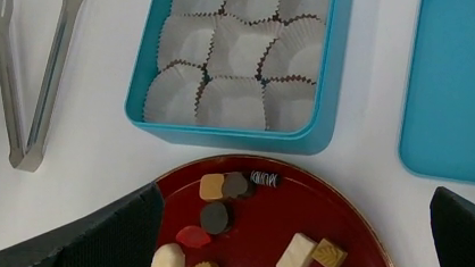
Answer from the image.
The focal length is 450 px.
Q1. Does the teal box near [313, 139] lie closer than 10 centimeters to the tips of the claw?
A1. No.

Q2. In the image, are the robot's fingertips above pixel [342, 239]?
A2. Yes.

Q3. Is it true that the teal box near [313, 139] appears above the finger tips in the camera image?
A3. Yes.

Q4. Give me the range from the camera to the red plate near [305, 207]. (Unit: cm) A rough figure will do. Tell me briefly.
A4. The red plate sits 38 centimeters from the camera.

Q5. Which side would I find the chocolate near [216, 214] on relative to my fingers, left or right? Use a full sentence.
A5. Horizontally, the chocolate near [216, 214] is offset from the gripper to the left.

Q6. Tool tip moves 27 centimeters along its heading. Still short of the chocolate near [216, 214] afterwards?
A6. No.

